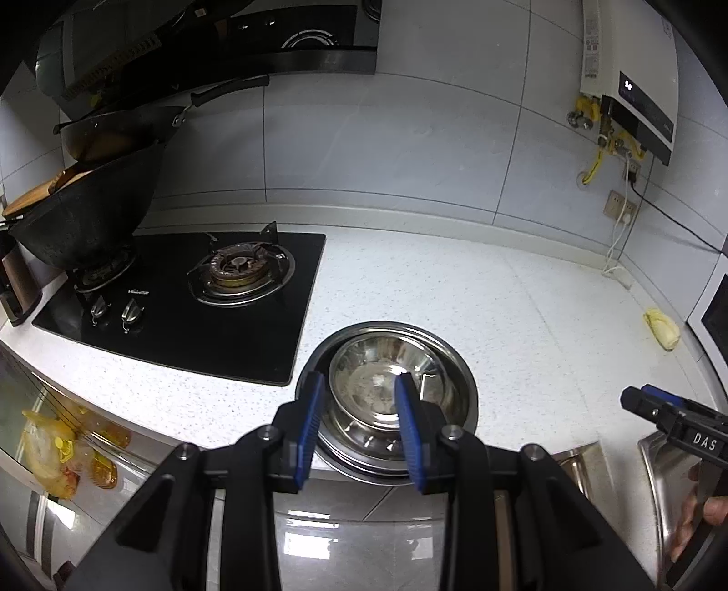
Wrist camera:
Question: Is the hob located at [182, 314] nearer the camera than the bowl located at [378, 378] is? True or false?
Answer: false

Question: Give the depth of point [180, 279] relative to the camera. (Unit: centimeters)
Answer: 44.5 centimeters

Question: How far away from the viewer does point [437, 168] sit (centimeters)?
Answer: 56.4 centimeters

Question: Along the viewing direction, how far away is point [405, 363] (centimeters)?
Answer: 32.6 centimeters

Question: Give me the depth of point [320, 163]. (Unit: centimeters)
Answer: 56.6 centimeters

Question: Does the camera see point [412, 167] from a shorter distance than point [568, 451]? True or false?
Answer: false

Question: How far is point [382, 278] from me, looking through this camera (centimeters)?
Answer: 49.6 centimeters

